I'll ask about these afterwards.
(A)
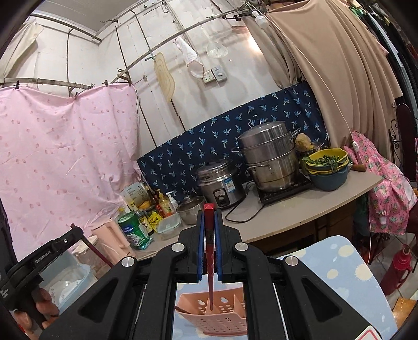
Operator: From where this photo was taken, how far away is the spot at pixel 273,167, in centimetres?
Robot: 71.5cm.
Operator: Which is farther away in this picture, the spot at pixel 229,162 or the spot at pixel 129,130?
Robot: The spot at pixel 129,130.
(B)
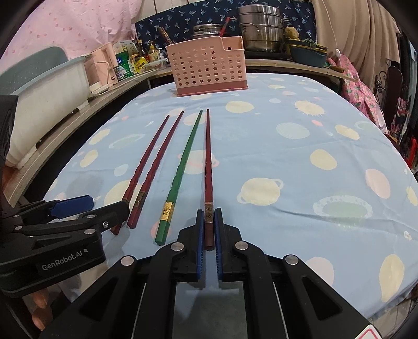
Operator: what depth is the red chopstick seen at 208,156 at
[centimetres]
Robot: 18.3cm.
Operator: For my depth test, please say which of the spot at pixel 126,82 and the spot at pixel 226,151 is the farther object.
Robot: The spot at pixel 126,82.
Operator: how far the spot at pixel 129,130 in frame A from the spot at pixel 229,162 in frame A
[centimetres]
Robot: 83.4cm.
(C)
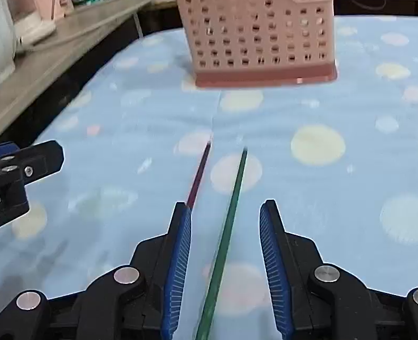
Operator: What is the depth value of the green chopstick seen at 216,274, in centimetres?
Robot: 22.6cm.
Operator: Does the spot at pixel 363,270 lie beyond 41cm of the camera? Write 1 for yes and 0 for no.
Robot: 0
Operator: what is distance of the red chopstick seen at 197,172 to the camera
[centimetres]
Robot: 30.6cm.
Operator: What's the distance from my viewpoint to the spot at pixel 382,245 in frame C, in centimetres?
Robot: 20.9cm.
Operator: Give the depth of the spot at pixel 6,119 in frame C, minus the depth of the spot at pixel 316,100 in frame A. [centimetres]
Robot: -46.7cm.
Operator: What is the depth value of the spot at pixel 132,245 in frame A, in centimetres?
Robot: 81.1cm.
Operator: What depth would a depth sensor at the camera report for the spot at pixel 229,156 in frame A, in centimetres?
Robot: 111.5cm.
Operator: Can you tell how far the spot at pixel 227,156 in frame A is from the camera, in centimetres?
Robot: 111.5cm.
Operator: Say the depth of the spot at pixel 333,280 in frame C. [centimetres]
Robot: 7.4cm.
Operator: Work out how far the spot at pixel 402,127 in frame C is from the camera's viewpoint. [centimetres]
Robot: 28.5cm.
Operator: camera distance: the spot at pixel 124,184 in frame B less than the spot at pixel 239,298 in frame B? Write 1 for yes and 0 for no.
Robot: 0
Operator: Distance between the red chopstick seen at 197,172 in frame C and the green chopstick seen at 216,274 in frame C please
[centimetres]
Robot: 10.9cm.
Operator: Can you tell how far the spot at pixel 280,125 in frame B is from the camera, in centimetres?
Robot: 21.4cm.
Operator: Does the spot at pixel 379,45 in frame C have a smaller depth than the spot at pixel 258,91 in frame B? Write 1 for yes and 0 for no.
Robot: 0
